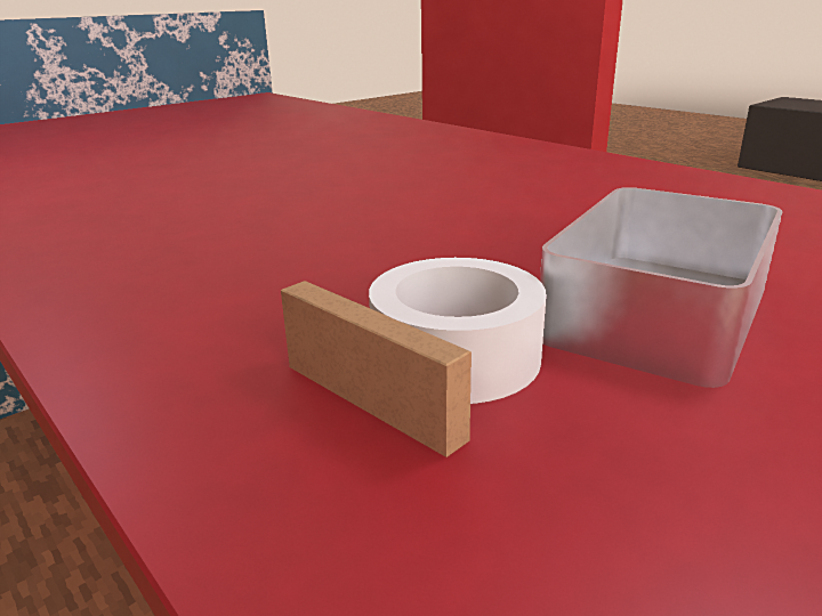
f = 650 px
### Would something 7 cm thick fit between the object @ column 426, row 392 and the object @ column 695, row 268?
yep

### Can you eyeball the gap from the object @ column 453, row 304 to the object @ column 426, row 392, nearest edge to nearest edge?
1 cm

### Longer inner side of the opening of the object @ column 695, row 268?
17 cm

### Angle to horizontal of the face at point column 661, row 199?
89 deg

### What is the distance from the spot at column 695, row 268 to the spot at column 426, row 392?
32 cm

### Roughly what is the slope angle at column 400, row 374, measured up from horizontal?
90 deg

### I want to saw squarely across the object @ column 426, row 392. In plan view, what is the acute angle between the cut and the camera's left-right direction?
45 deg

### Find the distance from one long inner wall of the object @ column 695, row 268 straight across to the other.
12 cm

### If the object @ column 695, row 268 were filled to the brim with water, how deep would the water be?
6 cm

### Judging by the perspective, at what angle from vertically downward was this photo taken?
64 deg

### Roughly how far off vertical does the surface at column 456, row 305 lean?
0 deg

